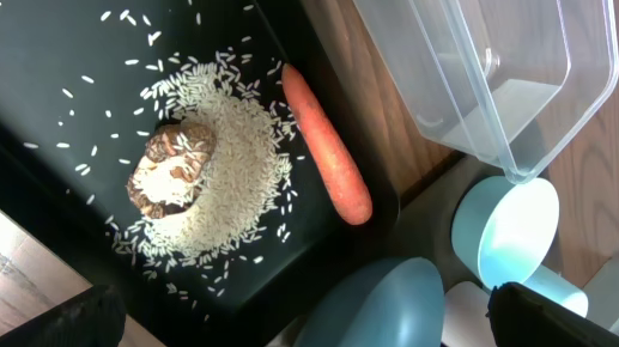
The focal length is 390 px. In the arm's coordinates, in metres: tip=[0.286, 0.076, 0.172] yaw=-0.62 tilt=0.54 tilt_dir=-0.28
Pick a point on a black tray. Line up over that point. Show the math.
Black tray: pixel (12, 52)
Where the gripper would land: (176, 155)
Offset right in the picture ≈ -0.072 m
Offset up in the picture ≈ 0.058 m
Picture right, in the arm's axes = (cos(yaw), sin(yaw)) = (cos(-0.62), sin(-0.62)) = (0.814, -0.581)
Picture up, in the arm's axes = (-sin(yaw), cos(yaw)) = (0.581, 0.814)
Move = offset right · picture right + offset up · picture up = -0.072 · (0.814, -0.581) + 0.058 · (0.581, 0.814) = (-0.025, 0.089) m
Goal = tip + move = (0.286, 0.076) + (-0.025, 0.089) = (0.261, 0.165) m
Distance to move = √((-0.025)² + 0.089²) = 0.092 m
Already lined up (within 0.02 m)? 0.092 ≥ 0.02, so no
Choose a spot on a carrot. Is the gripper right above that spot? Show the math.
Carrot: pixel (343, 178)
Where the gripper would land: (176, 155)
Offset right in the picture ≈ 0.117 m
Offset up in the picture ≈ -0.031 m
Picture right, in the arm's axes = (cos(yaw), sin(yaw)) = (cos(-0.62), sin(-0.62)) = (0.814, -0.581)
Picture up, in the arm's axes = (-sin(yaw), cos(yaw)) = (0.581, 0.814)
Move = offset right · picture right + offset up · picture up = 0.117 · (0.814, -0.581) + (-0.031) · (0.581, 0.814) = (0.077, -0.093) m
Goal = tip + move = (0.286, 0.076) + (0.077, -0.093) = (0.363, -0.017) m
Distance to move = √(0.077² + (-0.093)²) = 0.121 m
Lined up (within 0.02 m)? 0.121 ≥ 0.02, so no
